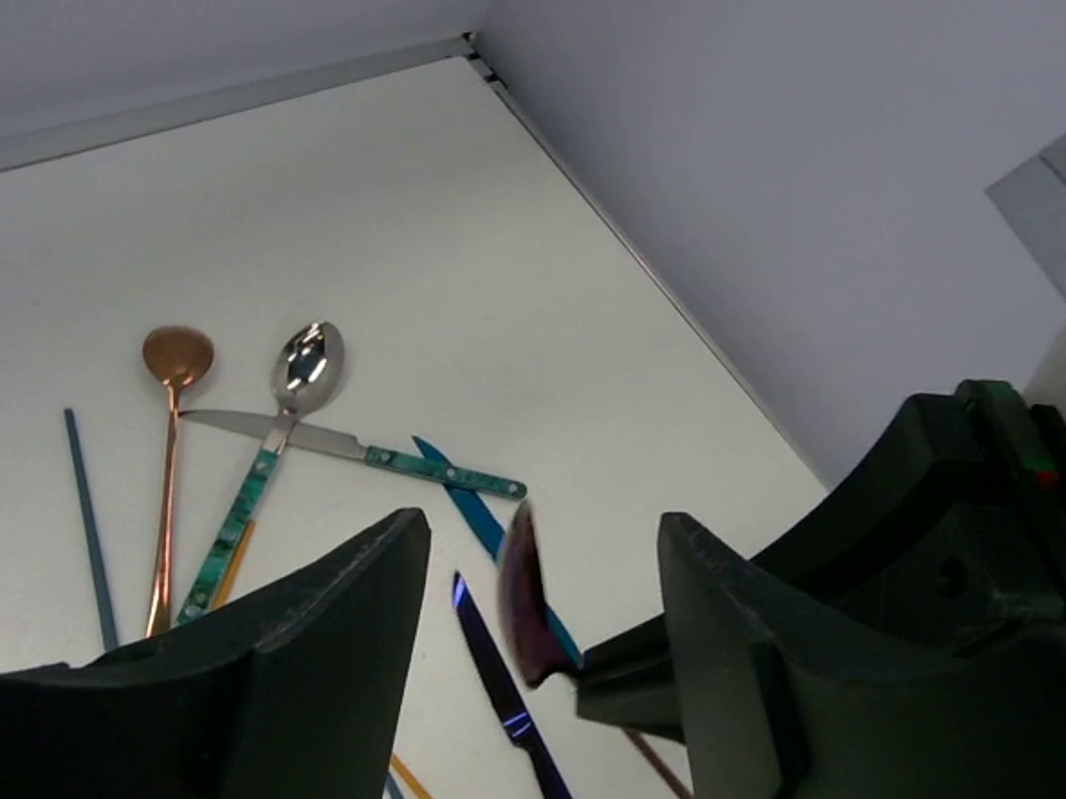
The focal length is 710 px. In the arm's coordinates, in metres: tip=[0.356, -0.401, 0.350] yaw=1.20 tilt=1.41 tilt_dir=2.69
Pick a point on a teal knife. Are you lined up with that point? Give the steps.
Teal knife: at (311, 437)
Spot straight below the gripper: (312, 715)
Offset right in the image ≈ -0.030 m
Offset up in the image ≈ 0.169 m
Image right, in the arm's axes = (cos(yaw), sin(yaw)) = (cos(1.20), sin(1.20)) = (0.362, 0.932)
Image up, in the arm's axes = (-sin(yaw), cos(yaw)) = (-0.932, 0.362)
Move = offset right × image right + offset up × image up = -0.030 × (0.362, 0.932) + 0.169 × (-0.932, 0.362) = (-0.168, 0.033) m
Target = tip + move = (0.356, -0.401) + (-0.168, 0.033) = (0.188, -0.368) m
Distance to move = √((-0.168)² + 0.033²) = 0.171 m
Lined up (within 0.02 m)? 0.171 ≥ 0.02, so no
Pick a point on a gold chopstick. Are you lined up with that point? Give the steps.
Gold chopstick: at (422, 794)
Spot straight below the gripper: (312, 715)
Offset right in the image ≈ 0.070 m
Offset up in the image ≈ -0.038 m
Image right, in the arm's axes = (cos(yaw), sin(yaw)) = (cos(1.20), sin(1.20)) = (0.362, 0.932)
Image up, in the arm's axes = (-sin(yaw), cos(yaw)) = (-0.932, 0.362)
Move = offset right × image right + offset up × image up = 0.070 × (0.362, 0.932) + (-0.038) × (-0.932, 0.362) = (0.061, 0.051) m
Target = tip + move = (0.356, -0.401) + (0.061, 0.051) = (0.417, -0.350) m
Distance to move = √(0.061² + 0.051²) = 0.080 m
Lined up (within 0.02 m)? 0.080 ≥ 0.02, so no
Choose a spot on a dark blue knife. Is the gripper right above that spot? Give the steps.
Dark blue knife: at (507, 702)
Spot straight below the gripper: (312, 715)
Offset right in the image ≈ 0.118 m
Offset up in the image ≈ 0.016 m
Image right, in the arm's axes = (cos(yaw), sin(yaw)) = (cos(1.20), sin(1.20)) = (0.362, 0.932)
Image up, in the arm's axes = (-sin(yaw), cos(yaw)) = (-0.932, 0.362)
Move = offset right × image right + offset up × image up = 0.118 × (0.362, 0.932) + 0.016 × (-0.932, 0.362) = (0.028, 0.116) m
Target = tip + move = (0.356, -0.401) + (0.028, 0.116) = (0.384, -0.285) m
Distance to move = √(0.028² + 0.116²) = 0.119 m
Lined up (within 0.02 m)? 0.119 ≥ 0.02, so no
